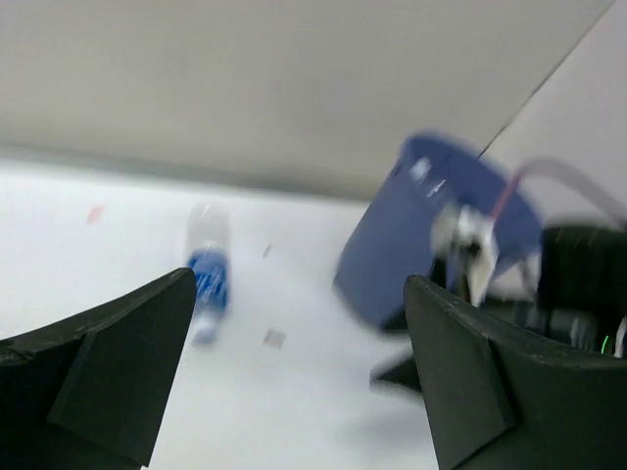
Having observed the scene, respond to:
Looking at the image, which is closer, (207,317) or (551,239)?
(551,239)

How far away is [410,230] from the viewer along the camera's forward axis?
0.512 metres

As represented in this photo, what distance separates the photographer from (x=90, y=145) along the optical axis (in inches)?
24.79

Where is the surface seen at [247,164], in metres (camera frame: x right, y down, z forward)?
(-0.132, -0.148, 0.771)

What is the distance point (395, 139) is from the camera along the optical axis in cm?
83.5

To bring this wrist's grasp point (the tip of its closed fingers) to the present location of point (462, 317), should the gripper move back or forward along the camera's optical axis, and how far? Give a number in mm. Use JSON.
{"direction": "back", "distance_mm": 52}

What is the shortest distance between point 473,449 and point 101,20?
2.038ft

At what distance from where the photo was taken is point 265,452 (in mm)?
440

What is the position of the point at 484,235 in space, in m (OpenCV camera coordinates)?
(0.136, -0.003, 0.305)

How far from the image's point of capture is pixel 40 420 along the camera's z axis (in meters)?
0.068

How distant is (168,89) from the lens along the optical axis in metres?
0.603

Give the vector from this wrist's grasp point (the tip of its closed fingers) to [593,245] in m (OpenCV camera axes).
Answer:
(0.217, -0.012, 0.138)

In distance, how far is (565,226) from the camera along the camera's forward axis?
0.305m

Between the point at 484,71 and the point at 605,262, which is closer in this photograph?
the point at 605,262

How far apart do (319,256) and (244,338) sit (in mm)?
223

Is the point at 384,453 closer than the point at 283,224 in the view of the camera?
Yes

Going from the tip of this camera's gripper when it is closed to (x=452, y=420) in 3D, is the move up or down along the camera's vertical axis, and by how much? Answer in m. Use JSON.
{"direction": "down", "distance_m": 0.030}

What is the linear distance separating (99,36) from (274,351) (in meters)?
0.490

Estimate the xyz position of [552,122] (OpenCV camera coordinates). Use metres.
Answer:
(0.502, -0.244, 0.802)

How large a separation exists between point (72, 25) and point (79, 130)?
0.168m

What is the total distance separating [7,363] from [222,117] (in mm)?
662

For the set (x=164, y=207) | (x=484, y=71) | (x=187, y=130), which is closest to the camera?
(x=164, y=207)

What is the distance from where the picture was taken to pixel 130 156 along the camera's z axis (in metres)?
0.652

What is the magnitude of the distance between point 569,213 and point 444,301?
0.810m

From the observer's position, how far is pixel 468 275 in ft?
1.050

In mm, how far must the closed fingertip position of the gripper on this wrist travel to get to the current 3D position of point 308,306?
463

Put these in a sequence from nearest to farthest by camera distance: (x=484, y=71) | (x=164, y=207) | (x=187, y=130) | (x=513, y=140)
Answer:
1. (x=164, y=207)
2. (x=187, y=130)
3. (x=484, y=71)
4. (x=513, y=140)
